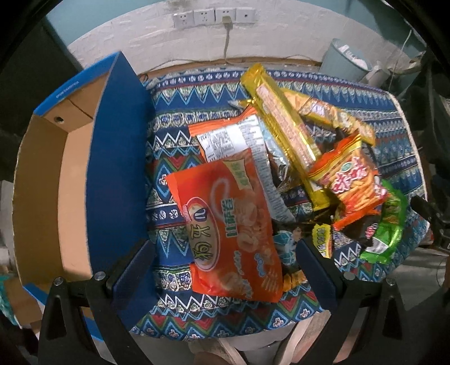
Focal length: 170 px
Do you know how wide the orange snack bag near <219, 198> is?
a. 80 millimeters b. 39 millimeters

a. 80 millimeters

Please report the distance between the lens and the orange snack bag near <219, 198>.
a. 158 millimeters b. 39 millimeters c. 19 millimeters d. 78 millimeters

a. 158 millimeters

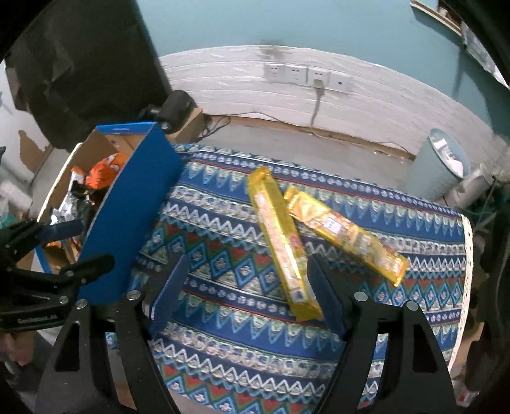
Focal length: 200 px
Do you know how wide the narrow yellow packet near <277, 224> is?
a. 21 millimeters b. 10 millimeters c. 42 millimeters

c. 42 millimeters

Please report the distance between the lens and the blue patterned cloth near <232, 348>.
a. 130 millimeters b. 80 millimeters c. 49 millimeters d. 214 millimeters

d. 214 millimeters

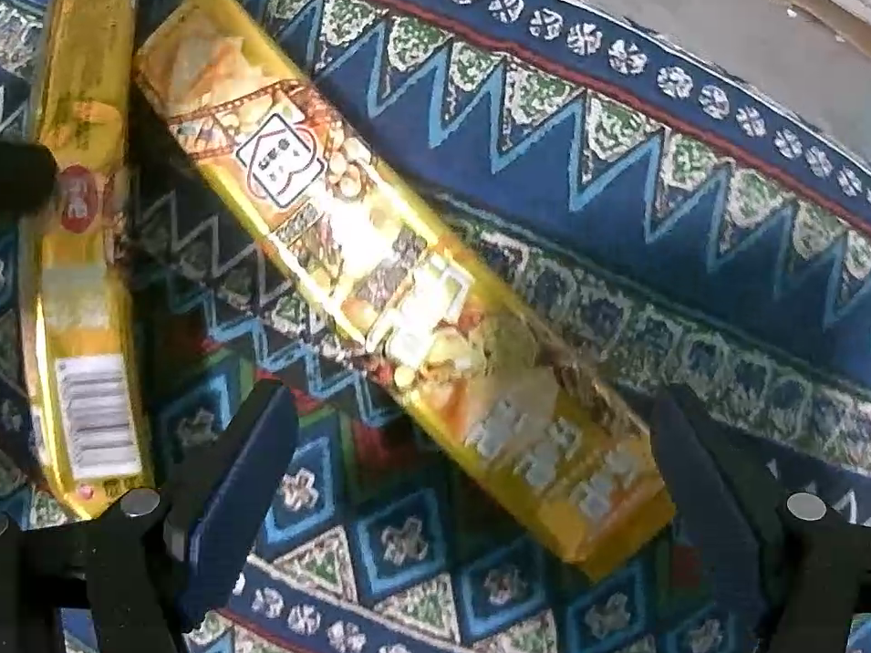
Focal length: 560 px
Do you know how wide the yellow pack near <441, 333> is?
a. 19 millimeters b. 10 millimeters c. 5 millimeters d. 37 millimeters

d. 37 millimeters

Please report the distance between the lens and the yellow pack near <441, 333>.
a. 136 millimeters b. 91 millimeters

a. 136 millimeters

